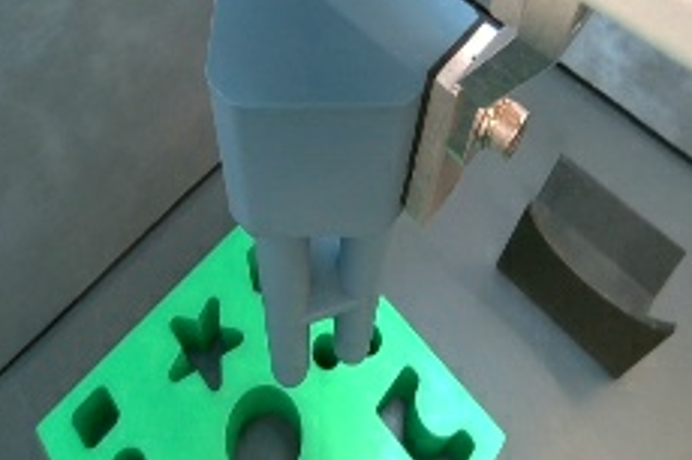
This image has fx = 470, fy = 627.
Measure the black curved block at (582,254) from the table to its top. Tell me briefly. It stands 0.066 metres high.
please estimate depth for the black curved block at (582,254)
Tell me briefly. Approximately 0.436 metres.
